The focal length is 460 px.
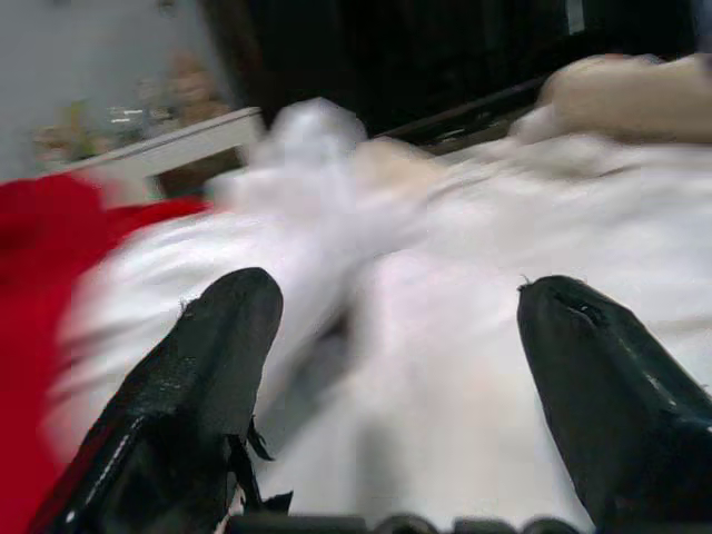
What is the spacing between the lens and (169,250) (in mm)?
224

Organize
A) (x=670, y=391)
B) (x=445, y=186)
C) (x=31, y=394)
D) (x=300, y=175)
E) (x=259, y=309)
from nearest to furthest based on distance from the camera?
(x=670, y=391)
(x=259, y=309)
(x=31, y=394)
(x=300, y=175)
(x=445, y=186)

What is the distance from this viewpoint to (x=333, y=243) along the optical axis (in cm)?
22.3

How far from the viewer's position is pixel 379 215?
0.831ft

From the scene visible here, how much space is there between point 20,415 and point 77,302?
0.051 meters

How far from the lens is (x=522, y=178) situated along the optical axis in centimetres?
37.2

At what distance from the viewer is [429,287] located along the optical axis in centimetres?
22.1

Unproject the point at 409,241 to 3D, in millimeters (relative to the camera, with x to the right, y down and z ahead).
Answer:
(29, -16, 270)

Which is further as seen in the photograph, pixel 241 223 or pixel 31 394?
pixel 241 223

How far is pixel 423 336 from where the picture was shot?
19.3 centimetres

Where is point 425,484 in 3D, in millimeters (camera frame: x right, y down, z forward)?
(20, 67, 140)

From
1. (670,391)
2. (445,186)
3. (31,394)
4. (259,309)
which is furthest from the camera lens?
(445,186)

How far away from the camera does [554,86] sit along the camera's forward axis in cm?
39.4

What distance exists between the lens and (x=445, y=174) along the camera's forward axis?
16.58 inches

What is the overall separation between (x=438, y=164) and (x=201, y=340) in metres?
0.401

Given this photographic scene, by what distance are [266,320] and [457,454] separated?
0.085 metres

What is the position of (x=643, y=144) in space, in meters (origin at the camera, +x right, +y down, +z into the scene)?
(0.213, -0.095, 0.341)

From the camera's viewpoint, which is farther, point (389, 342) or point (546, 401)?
point (389, 342)

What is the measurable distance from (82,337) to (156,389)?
151 millimetres

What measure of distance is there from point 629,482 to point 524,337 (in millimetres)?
40

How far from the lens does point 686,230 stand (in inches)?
8.52

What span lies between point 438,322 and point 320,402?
66 mm
